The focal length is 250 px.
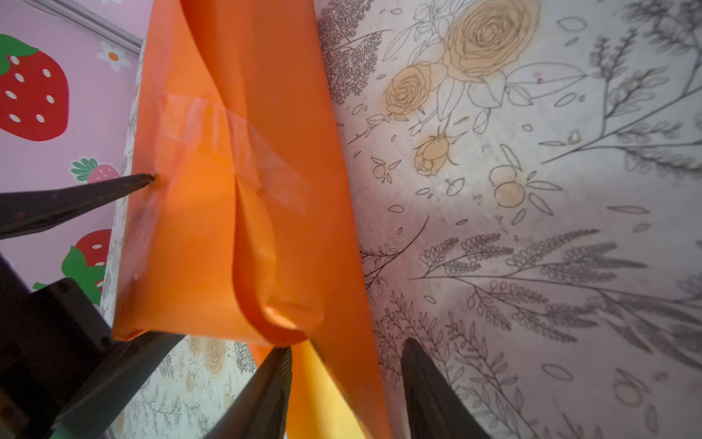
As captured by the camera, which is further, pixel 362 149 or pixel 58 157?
pixel 58 157

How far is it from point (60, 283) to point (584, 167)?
24.1cm

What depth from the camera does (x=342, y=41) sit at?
0.574 ft

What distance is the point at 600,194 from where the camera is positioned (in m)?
0.086

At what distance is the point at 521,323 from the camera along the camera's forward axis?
9.5cm

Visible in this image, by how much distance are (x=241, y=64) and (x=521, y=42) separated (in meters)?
0.118

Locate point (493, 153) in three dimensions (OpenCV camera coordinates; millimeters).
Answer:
(65, -25, 108)

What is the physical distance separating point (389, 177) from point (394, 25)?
89 millimetres

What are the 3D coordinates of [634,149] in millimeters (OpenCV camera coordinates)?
(97, -21, 83)

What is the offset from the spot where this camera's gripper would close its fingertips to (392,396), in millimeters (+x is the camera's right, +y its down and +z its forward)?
(22, 33, 25)

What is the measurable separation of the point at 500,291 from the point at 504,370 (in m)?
0.028

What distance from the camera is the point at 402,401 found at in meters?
0.118

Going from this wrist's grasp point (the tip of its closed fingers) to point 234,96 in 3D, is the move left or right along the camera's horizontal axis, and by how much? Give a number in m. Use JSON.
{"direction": "left", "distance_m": 0.040}

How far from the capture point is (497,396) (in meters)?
0.096

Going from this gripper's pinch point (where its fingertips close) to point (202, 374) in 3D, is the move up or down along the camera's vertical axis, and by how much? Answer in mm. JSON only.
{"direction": "down", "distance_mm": 91}

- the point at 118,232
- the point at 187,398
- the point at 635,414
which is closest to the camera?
the point at 635,414

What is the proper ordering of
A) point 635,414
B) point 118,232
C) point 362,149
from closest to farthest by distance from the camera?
point 635,414 → point 362,149 → point 118,232

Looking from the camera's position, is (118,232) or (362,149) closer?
(362,149)

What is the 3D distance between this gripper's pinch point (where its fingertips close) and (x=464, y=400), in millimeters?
54

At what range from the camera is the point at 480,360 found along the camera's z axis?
10.1 cm

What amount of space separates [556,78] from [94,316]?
0.819 feet

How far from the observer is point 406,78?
14.0 centimetres

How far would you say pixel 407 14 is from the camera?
145 millimetres

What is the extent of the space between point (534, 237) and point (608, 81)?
0.058 meters

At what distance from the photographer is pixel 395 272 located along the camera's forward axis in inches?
5.05

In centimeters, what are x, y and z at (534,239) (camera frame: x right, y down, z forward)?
(7.3, 0.9, 9.6)

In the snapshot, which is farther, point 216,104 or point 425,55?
point 425,55
